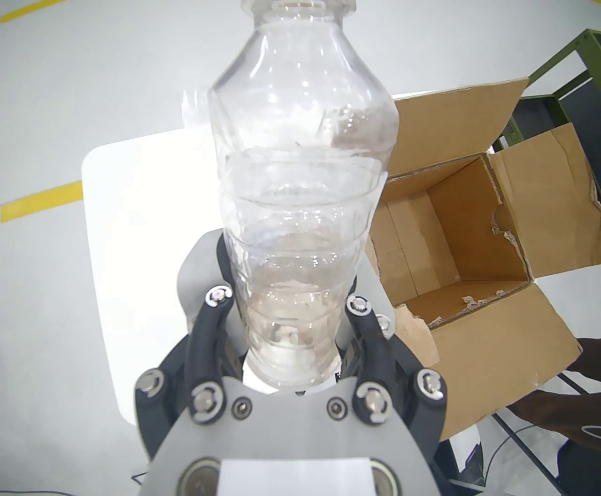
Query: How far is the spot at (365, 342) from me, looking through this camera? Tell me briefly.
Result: 7.7 centimeters from the camera.
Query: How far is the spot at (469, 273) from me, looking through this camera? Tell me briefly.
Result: 46.8 centimeters from the camera.
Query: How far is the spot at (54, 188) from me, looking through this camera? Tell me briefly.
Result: 100.7 centimeters from the camera.
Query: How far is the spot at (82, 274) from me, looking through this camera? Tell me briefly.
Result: 97.6 centimeters from the camera.
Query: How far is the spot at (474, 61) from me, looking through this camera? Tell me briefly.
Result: 143.0 centimeters from the camera.
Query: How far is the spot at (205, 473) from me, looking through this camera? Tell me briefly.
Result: 4.8 centimeters from the camera.
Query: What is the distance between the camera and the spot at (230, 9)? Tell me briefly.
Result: About 126.0 centimeters.
